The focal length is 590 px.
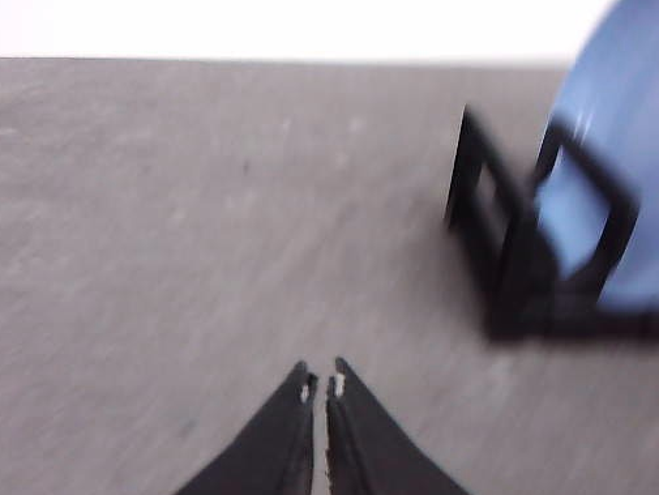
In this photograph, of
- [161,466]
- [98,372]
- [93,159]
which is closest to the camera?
[161,466]

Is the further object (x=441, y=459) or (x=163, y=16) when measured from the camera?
(x=163, y=16)

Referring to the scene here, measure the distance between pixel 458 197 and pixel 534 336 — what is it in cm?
11.0

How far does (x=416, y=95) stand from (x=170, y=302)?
386 millimetres

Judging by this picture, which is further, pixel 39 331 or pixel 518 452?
pixel 39 331

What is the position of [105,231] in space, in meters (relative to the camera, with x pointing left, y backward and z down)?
(0.143, -0.377, -0.010)

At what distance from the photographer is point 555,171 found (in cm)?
37.2

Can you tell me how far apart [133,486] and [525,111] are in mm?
495

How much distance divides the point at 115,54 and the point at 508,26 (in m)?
0.453

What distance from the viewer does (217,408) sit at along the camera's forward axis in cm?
26.2

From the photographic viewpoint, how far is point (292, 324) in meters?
0.311

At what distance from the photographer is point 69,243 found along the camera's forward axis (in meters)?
0.365

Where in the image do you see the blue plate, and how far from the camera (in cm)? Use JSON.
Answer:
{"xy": [657, 148], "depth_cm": 33.7}

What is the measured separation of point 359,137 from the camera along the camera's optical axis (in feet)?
1.698

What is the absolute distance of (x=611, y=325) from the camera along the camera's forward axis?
0.305 meters

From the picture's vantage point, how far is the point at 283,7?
66.1cm

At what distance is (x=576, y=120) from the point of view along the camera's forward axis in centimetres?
38.6

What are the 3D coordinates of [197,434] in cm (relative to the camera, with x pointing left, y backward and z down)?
(5.5, -25.1, 7.9)
